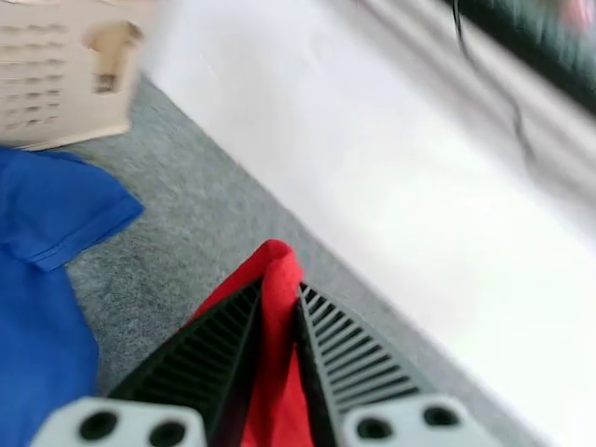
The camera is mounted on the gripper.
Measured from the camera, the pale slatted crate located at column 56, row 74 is 348 millimetres away.
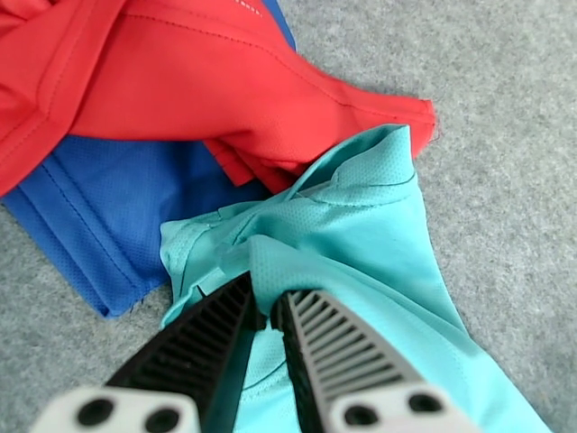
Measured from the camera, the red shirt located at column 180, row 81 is 153 millimetres away.
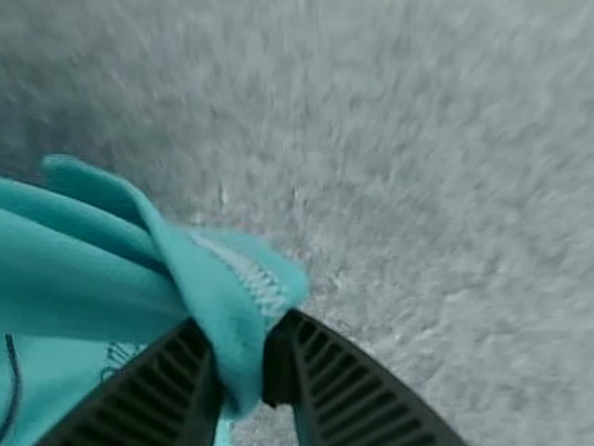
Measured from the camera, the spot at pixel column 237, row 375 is 120 millimetres away.
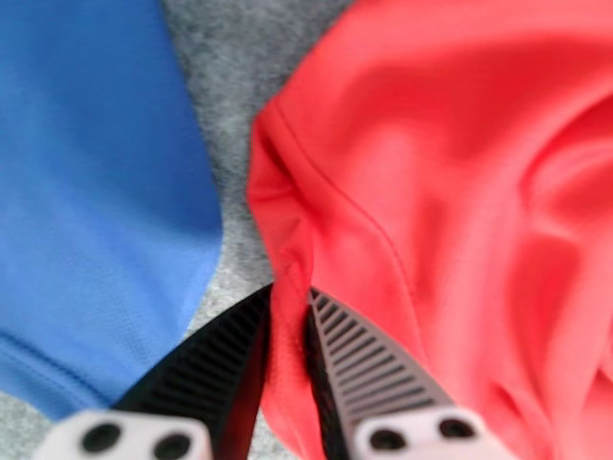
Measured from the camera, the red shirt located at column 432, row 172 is 123 millimetres away.
